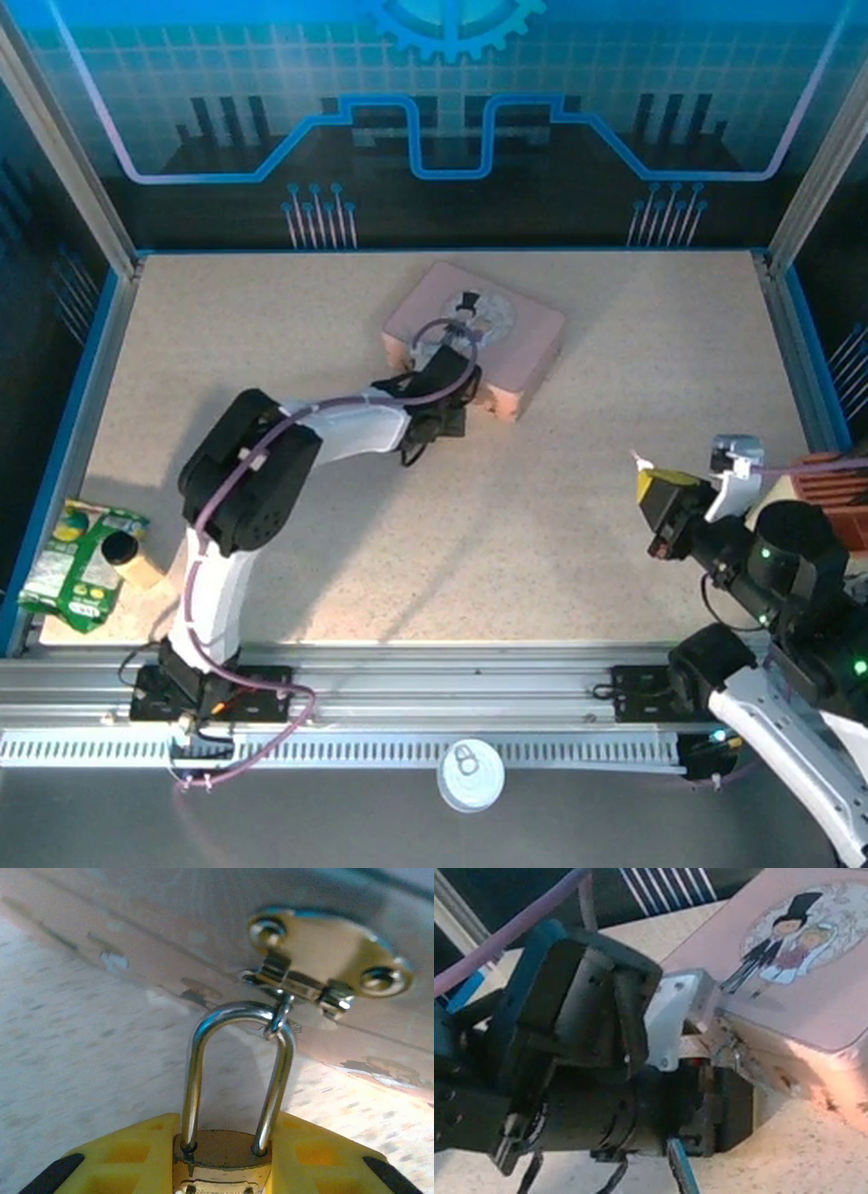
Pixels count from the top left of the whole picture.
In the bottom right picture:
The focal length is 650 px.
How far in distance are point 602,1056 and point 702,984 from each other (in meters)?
0.13

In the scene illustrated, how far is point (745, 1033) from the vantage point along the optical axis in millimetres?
460

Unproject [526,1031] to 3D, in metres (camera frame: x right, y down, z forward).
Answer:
(-0.062, 0.001, 0.335)

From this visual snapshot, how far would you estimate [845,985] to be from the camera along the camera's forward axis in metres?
0.42

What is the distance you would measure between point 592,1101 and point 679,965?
220 mm

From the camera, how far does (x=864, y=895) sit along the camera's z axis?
1.581ft

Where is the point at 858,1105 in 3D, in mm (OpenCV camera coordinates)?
(137, 49, 412)

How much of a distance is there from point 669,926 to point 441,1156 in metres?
0.38

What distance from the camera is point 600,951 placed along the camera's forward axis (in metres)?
0.34

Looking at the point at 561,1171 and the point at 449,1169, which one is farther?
the point at 449,1169

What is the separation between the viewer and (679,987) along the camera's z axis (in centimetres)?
44.9

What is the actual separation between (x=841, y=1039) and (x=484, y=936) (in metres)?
0.79

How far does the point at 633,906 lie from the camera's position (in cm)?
90.5

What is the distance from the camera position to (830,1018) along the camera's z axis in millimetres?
404

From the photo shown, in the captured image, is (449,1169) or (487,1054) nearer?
(487,1054)

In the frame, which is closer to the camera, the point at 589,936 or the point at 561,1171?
the point at 589,936

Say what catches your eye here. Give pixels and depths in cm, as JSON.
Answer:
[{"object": "pink tin", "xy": [867, 972], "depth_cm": 41.8}]

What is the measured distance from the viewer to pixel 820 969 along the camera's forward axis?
17.55 inches
